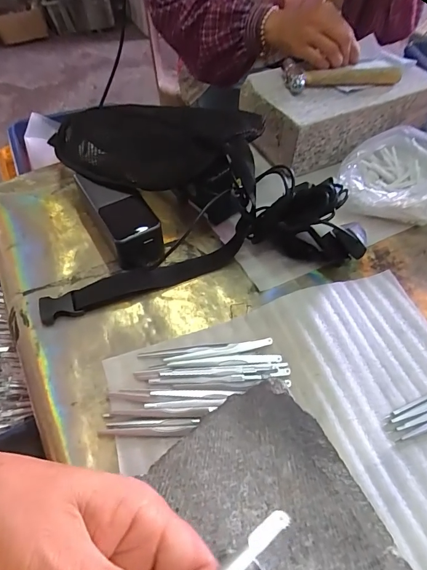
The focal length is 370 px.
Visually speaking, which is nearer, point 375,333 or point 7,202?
point 375,333

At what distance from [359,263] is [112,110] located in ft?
1.199

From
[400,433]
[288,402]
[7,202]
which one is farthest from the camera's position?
[7,202]

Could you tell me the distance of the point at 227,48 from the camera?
59.3cm

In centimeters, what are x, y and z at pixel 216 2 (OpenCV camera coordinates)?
(0.4, -42.3, 55.7)

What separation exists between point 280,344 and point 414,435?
0.132 meters

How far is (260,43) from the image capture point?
0.540m

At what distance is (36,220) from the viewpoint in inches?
17.91

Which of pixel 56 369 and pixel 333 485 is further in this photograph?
pixel 56 369

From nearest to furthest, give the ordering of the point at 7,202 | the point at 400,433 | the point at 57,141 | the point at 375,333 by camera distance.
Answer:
1. the point at 400,433
2. the point at 375,333
3. the point at 7,202
4. the point at 57,141

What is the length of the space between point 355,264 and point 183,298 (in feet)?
0.656

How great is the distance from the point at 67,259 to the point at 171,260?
11.6 centimetres

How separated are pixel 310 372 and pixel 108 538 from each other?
229 millimetres

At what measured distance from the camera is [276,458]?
0.812ft

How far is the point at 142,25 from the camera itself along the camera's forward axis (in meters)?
2.057

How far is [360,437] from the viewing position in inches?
12.06

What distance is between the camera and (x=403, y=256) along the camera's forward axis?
0.433 meters

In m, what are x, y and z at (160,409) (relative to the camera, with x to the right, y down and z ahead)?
(-0.045, 0.105, 0.315)

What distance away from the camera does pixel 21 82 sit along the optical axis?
183.0cm

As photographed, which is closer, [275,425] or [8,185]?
[275,425]

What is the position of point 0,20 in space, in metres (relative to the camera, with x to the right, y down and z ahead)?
(-1.119, -1.391, 1.960)

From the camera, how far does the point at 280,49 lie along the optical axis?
59.4cm

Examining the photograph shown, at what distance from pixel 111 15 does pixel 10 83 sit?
0.672m
